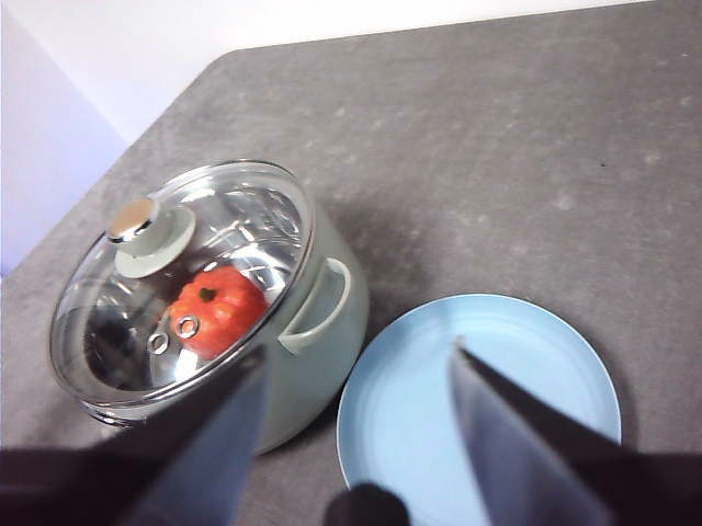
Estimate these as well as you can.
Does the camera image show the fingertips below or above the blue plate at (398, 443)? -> above
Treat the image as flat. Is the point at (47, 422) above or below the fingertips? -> below
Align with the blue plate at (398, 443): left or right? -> right
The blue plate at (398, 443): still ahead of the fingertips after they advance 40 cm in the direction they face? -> no
